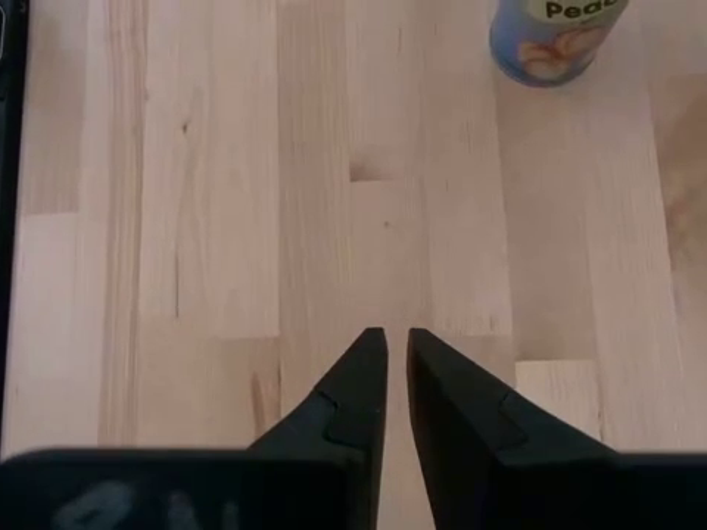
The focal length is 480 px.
I want to know how far pixel column 243, row 125 is from the camera. In inches, please. Format: JSON
Answer:
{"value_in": 12.5}
distance pixel column 556, row 118 and pixel column 508, row 34
In inches, please. Format: JSON
Answer:
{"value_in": 2.4}
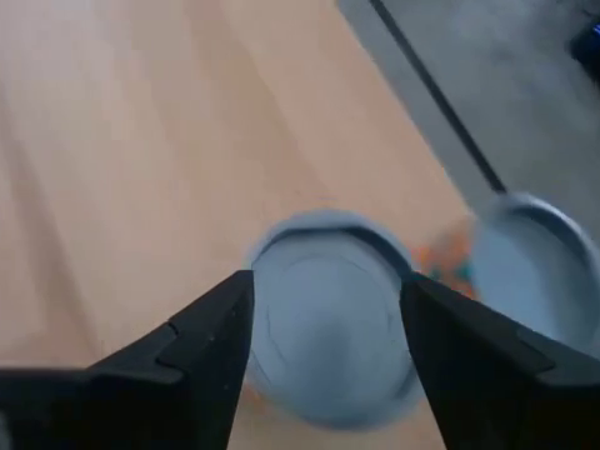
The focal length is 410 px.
I want to know how far pixel column 453, row 138 is from the camera. In inches, please. Format: JSON
Answer:
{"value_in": 67.8}
distance pixel column 296, row 360 and pixel column 510, row 41
In inches, please. Format: JSON
Answer:
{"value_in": 99.3}
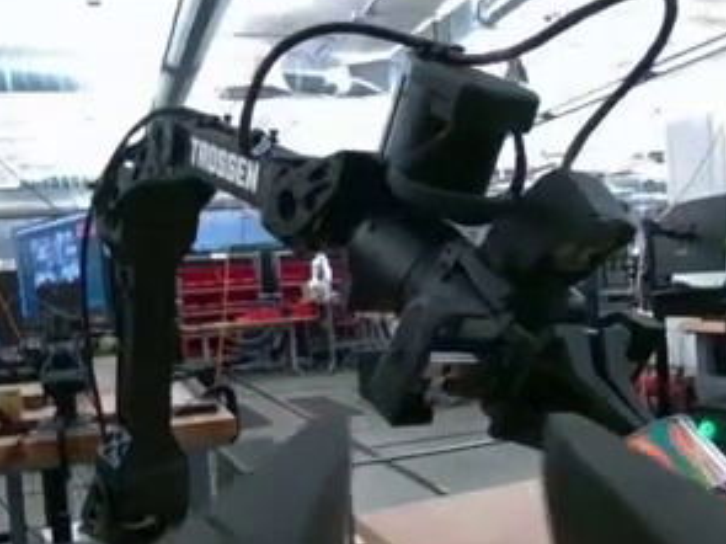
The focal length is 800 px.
I want to know how far pixel column 289, row 235 is from the camera. In inches, please. Format: JSON
Answer:
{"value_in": 18.4}
distance pixel column 724, row 488 and pixel column 626, row 321
In inches, please. Format: JSON
Answer:
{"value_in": 6.0}
